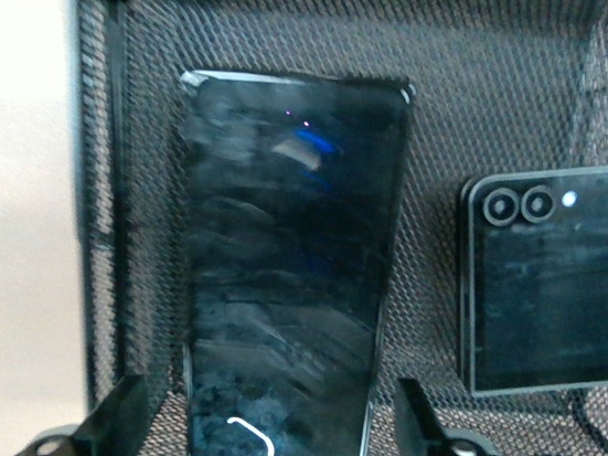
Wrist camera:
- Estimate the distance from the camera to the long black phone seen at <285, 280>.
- approximately 6.2 in
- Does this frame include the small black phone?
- yes
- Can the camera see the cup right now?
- no
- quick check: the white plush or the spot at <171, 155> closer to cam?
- not in frame
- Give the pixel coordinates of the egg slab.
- no egg slab visible
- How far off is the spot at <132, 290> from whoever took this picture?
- approximately 6.7 in
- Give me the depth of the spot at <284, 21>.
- approximately 10.4 in
